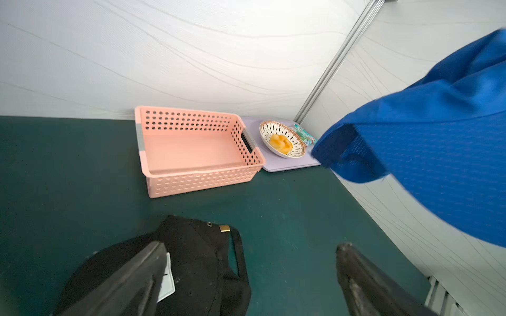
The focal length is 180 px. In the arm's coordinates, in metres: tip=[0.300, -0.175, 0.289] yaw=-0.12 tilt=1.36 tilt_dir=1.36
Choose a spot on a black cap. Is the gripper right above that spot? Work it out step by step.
Black cap: pixel (197, 259)
Spot straight below the gripper: below the image
Gap right in the image ≈ 0.000 m
Gap up in the image ≈ 0.066 m
Image right, in the arm's axes = (cos(yaw), sin(yaw)) = (cos(-0.12), sin(-0.12)) = (0.993, -0.120)
Image up, in the arm's axes = (-sin(yaw), cos(yaw)) = (0.120, 0.993)
Move = gap right × image right + gap up × image up = 0.000 × (0.993, -0.120) + 0.066 × (0.120, 0.993) = (0.008, 0.066) m
Goal = tip + move = (0.300, -0.175) + (0.008, 0.066) = (0.308, -0.109) m
Length of the move = √(0.008² + 0.066²) = 0.066 m
Lined up (within 0.02 m)? 0.066 ≥ 0.02, so no
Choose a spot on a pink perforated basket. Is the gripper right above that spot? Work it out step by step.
Pink perforated basket: pixel (191, 148)
Spot straight below the gripper: below the image
Gap right in the image ≈ -0.068 m
Gap up in the image ≈ 0.353 m
Image right, in the arm's axes = (cos(yaw), sin(yaw)) = (cos(-0.12), sin(-0.12)) = (0.993, -0.120)
Image up, in the arm's axes = (-sin(yaw), cos(yaw)) = (0.120, 0.993)
Move = gap right × image right + gap up × image up = -0.068 × (0.993, -0.120) + 0.353 × (0.120, 0.993) = (-0.025, 0.359) m
Goal = tip + move = (0.300, -0.175) + (-0.025, 0.359) = (0.275, 0.184) m
Length of the move = √((-0.025)² + 0.359²) = 0.360 m
Lined up (within 0.02 m)? 0.360 ≥ 0.02, so no
